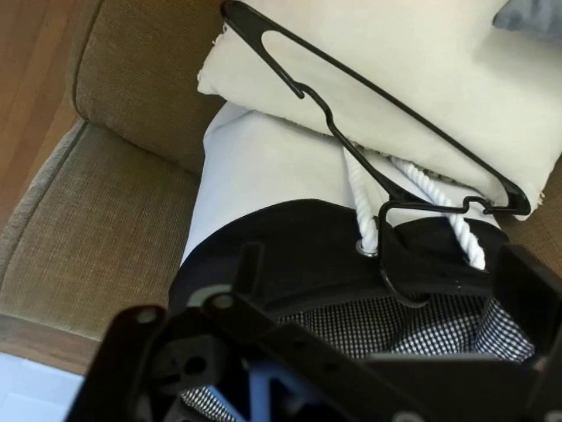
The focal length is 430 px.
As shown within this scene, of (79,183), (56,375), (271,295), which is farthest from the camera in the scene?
(56,375)

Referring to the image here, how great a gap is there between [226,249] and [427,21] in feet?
0.97

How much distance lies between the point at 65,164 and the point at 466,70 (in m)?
0.60

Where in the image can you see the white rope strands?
(362, 207)

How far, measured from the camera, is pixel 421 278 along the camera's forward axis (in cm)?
32.7

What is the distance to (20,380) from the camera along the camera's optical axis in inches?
96.66

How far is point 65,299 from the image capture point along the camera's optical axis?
67.2 cm

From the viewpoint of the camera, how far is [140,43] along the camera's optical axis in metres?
0.64

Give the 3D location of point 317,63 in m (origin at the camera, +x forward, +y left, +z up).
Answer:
(0.448, -0.038, 0.154)

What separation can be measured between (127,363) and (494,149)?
50.0 cm

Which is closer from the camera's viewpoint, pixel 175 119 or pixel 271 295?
pixel 271 295

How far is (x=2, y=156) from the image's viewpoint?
1436 millimetres

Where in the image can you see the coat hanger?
(372, 168)

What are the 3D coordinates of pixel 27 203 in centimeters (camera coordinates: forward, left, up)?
(65.9, 37.9, 1.2)

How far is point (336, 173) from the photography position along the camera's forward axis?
46.2cm

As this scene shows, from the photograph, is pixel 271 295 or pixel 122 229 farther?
pixel 122 229

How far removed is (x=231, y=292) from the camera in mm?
121

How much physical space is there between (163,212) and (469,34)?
53.2cm

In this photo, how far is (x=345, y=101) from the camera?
0.47m
